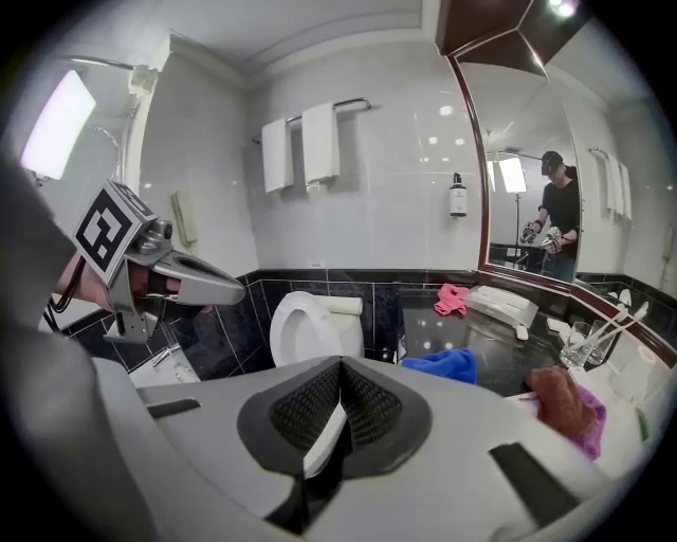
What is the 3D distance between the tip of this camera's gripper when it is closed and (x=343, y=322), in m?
0.619

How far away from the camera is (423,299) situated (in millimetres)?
590

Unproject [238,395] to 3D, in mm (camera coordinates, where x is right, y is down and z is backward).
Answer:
(-43, 50, -51)

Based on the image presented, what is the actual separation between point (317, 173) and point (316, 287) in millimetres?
542

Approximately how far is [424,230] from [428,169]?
248 millimetres

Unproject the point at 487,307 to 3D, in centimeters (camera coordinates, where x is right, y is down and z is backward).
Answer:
(47.8, 10.4, -40.6)

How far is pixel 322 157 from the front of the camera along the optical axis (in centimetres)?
54.3

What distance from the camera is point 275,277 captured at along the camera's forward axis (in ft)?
2.971

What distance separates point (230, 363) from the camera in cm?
69.2

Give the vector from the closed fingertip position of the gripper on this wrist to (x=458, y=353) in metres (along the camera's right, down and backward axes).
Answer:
(0.238, 0.098, -0.146)

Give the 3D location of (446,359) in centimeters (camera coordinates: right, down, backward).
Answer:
(20.1, 15.8, -24.8)

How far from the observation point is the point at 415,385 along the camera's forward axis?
0.211ft

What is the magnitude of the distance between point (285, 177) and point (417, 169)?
0.555 meters

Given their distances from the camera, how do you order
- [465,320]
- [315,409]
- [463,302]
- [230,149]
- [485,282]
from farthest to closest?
1. [230,149]
2. [485,282]
3. [463,302]
4. [465,320]
5. [315,409]

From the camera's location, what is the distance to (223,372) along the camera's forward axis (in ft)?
2.116

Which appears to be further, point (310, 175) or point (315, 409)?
point (310, 175)

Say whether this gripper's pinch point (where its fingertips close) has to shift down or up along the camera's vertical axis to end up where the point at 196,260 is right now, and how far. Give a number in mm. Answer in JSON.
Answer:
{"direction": "up", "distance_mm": 73}

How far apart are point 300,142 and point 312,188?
0.825 ft

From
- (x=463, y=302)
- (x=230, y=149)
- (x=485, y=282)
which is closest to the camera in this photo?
(x=463, y=302)

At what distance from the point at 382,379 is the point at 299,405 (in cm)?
4.4

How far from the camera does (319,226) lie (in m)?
0.730

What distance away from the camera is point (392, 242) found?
656 mm

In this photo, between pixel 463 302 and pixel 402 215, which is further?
pixel 402 215

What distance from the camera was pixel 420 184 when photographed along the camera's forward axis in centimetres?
55.0

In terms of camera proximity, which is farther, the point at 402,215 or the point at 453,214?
the point at 402,215

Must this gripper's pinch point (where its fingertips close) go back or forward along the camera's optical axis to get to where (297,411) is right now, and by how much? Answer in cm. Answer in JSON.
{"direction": "back", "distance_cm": 4.4}

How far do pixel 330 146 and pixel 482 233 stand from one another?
0.705 m
